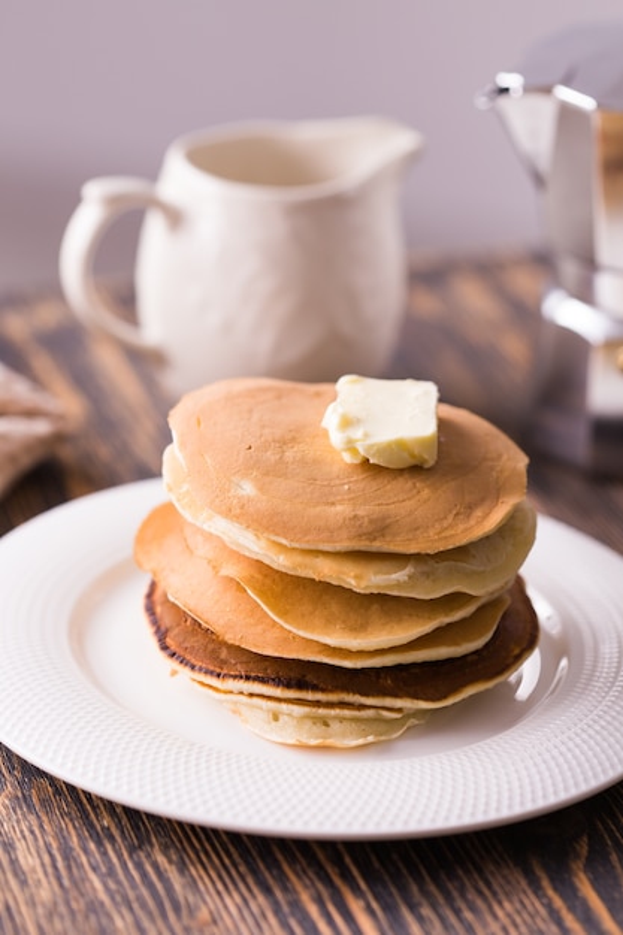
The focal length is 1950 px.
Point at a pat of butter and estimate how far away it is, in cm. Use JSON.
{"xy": [384, 421], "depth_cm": 56.9}
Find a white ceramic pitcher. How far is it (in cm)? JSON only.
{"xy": [257, 250], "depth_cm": 72.5}
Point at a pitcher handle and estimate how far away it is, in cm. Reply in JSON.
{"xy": [87, 245], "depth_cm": 73.3}
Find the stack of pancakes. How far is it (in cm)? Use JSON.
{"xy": [335, 566], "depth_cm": 54.4}
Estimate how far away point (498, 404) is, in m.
0.789
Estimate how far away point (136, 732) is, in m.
0.550
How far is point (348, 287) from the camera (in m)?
0.739
